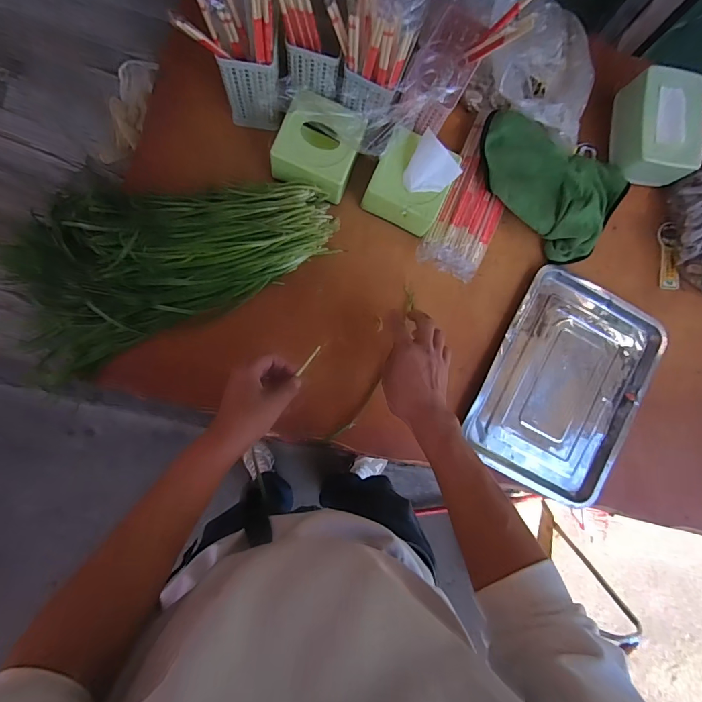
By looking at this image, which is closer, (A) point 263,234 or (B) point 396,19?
(B) point 396,19

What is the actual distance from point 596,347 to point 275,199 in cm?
56.3

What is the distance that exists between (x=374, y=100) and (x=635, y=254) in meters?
0.51

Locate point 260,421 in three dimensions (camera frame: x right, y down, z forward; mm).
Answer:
(-101, 79, 457)

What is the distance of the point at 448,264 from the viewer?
653 mm

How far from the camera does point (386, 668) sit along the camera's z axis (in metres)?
0.29

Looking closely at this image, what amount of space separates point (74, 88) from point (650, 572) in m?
2.09

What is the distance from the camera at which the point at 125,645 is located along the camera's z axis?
36.0cm

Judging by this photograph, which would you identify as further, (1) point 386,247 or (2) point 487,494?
(1) point 386,247

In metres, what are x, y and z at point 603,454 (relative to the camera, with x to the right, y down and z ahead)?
(0.415, 0.171, 0.678)

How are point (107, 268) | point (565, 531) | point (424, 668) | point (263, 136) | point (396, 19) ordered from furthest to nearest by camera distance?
1. point (565, 531)
2. point (263, 136)
3. point (107, 268)
4. point (396, 19)
5. point (424, 668)

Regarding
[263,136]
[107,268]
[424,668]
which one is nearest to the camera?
[424,668]

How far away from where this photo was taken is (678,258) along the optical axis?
2.259ft

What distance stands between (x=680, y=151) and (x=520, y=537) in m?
0.63

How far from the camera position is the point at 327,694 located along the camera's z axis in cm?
27.4

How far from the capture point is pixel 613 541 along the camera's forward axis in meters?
1.43

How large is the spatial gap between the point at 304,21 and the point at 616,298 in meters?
0.61

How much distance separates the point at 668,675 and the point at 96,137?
2.29 meters

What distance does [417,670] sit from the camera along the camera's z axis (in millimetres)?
292

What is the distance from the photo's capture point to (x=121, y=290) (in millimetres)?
548

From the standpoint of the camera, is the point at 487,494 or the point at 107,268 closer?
the point at 487,494

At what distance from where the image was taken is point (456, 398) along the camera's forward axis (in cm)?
64.5

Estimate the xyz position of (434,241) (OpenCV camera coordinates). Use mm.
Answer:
(131, -172, 645)
